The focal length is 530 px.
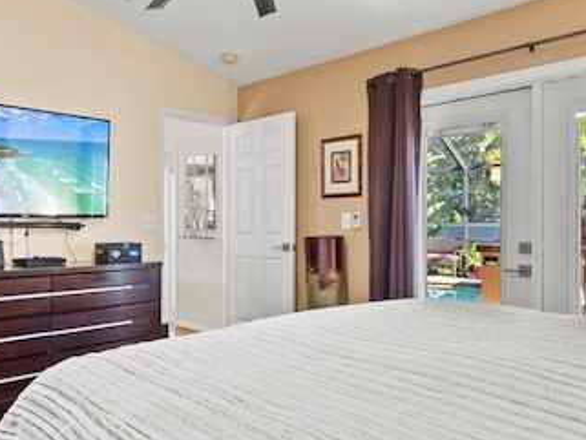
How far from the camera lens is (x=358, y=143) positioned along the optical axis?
4061 mm

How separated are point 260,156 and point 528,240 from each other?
86.2 inches

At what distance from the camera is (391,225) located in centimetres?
374

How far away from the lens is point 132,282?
351 centimetres

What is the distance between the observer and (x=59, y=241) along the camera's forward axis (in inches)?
141

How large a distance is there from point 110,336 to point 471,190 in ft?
8.36

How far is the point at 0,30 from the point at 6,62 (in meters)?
0.22

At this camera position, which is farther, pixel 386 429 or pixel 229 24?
pixel 229 24

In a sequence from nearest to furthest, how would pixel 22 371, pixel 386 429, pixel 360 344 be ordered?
pixel 386 429, pixel 360 344, pixel 22 371

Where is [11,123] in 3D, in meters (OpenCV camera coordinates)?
(-1.85, -0.64, 3.21)

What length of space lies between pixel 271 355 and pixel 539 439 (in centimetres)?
68

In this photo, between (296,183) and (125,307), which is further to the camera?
(296,183)

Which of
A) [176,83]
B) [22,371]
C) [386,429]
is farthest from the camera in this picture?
[176,83]

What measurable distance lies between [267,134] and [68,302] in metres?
2.25

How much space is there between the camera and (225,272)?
485 cm

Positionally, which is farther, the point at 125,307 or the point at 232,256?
the point at 232,256

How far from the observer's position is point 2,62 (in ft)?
10.8

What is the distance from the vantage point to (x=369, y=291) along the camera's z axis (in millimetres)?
3901

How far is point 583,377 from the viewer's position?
51.5 inches

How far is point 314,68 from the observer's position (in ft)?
14.4

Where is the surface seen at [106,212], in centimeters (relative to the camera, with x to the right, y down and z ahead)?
(-141, -5, 378)

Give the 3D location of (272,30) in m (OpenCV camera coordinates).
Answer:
(-0.18, -1.39, 3.92)

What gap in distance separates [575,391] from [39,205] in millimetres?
3185
